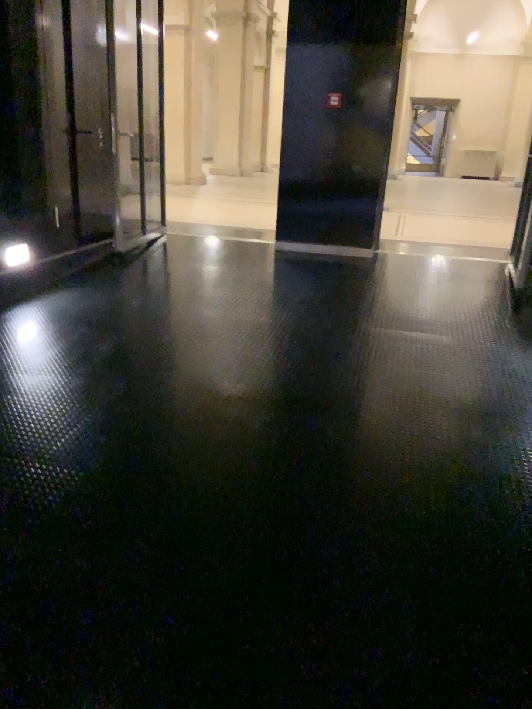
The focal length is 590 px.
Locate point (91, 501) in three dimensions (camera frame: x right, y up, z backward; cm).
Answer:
(-67, -60, -229)

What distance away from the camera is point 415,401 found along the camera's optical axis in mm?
3148

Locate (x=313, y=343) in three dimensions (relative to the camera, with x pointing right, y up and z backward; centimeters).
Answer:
(31, 2, -384)

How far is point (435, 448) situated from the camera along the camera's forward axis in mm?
2734

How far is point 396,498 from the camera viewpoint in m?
2.37

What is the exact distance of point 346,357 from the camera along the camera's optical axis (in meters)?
3.65

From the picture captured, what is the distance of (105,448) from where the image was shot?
8.61 ft

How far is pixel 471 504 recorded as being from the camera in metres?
2.35

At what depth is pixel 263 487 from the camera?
7.93ft

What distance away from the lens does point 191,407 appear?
3.02 meters

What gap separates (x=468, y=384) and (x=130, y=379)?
6.29 ft

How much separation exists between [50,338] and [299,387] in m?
1.72

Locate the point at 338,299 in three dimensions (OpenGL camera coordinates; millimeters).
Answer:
(583, 380, -4703)

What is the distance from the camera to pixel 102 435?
273 centimetres

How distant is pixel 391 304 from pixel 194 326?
1616mm
